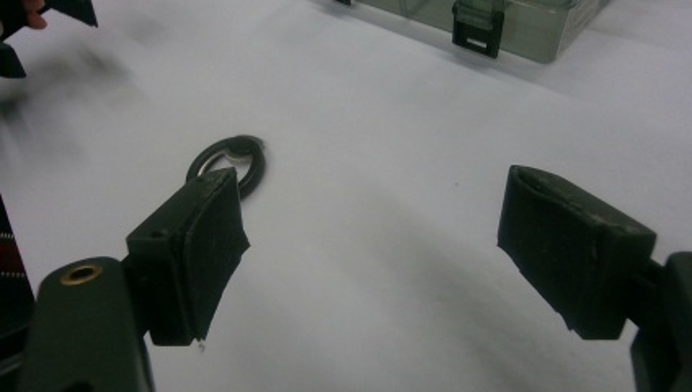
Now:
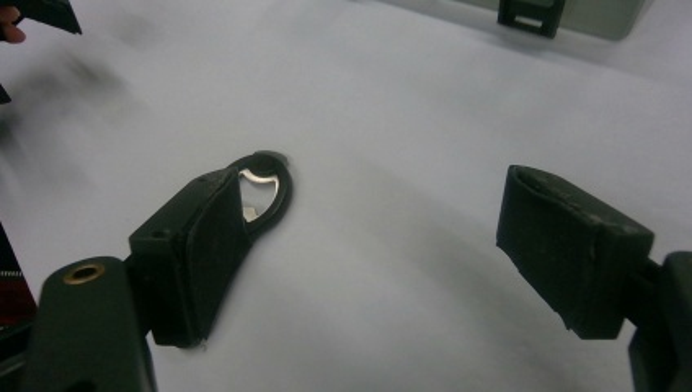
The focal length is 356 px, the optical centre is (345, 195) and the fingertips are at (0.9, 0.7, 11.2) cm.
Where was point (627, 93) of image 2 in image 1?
[549, 106]
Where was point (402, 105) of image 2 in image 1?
[368, 105]
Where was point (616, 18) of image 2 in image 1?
[545, 46]
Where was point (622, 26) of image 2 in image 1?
[550, 53]
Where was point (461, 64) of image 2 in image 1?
[420, 74]
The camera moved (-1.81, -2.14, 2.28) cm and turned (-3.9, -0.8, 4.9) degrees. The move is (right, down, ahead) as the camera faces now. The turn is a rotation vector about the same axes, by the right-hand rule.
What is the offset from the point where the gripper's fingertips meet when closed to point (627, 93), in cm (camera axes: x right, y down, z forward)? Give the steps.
Same point in image 1: (549, 106)
Lens distortion: small
Without the rotation = (549, 106) rotated by (3.9, 0.8, -4.9) degrees = (550, 61)
Shift in x = 550 - 627 = -77 px
Pixels from centre = 550 - 345 = 205 px
Depth = (focal length * move right - pixels from centre * move ahead) / shift = (356 * (-1.81) - 205 * 2.28) / (-77) = (-644.36 - 467.4) / (-77) = -1111.76 / (-77) = 14.4 cm
Right of the camera = (x - centre x) * depth / focal length = (627 - 345) * 14.4 / 356 = 11.4 cm
Down from the camera = (y - centre y) * depth / focal length = (93 - 195) * 14.4 / 356 = -4.1 cm
Offset = (right, down, depth) - fingertips = (11.4, -4.1, 14.4) - (0.9, 0.7, 11.2) = (10.5, -4.8, 3.2) cm
If I closed now, would that point be between the fingertips? no
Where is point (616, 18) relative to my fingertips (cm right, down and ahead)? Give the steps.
Same point in image 1: (545, 46)
Lens distortion: small
Without the rotation = (545, 46) rotated by (3.9, 0.8, -4.9) degrees = (543, -2)
Shift in x = 543 - 616 = -73 px
Pixels from centre = 543 - 345 = 198 px
Depth = (focal length * move right - pixels from centre * move ahead) / shift = (356 * (-1.81) - 198 * 2.28) / (-73) = (-644.36 - 451.44) / (-73) = -1095.8 / (-73) = 15.0 cm
Right of the camera = (x - centre x) * depth / focal length = (616 - 345) * 15.0 / 356 = 11.4 cm
Down from the camera = (y - centre y) * depth / focal length = (18 - 195) * 15.0 / 356 = -7.5 cm
Offset = (right, down, depth) - fingertips = (11.4, -7.5, 15.0) - (0.9, 0.7, 11.2) = (10.5, -8.2, 3.8) cm
If I closed now, would that point be between the fingertips? no
